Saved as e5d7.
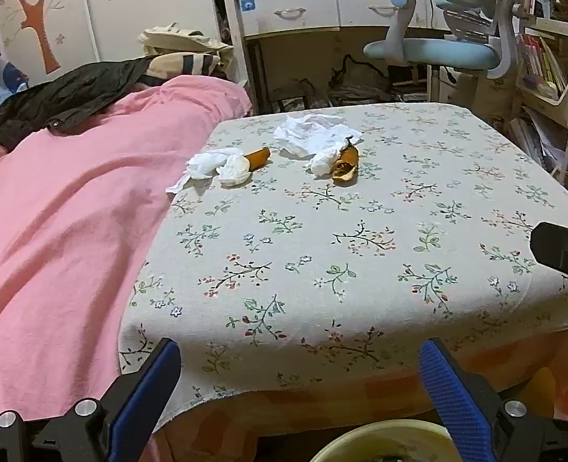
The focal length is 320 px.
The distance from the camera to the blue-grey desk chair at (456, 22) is 64.4cm.
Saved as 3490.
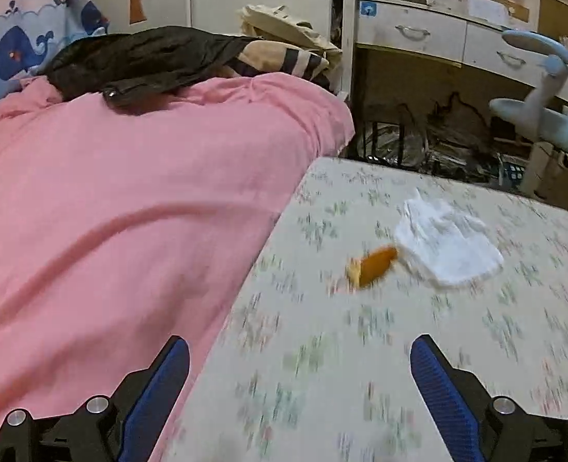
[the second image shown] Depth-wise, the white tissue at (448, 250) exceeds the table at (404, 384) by 9.9cm.
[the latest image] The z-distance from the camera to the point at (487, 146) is 135.3cm.
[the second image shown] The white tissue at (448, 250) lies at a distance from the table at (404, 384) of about 15.7cm.
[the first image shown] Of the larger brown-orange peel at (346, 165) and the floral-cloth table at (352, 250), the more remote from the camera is the larger brown-orange peel.
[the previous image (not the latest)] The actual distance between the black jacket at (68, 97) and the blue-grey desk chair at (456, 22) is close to 114.1cm.
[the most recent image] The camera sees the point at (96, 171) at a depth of 30.7cm.
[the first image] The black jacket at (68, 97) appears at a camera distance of 75.3cm.
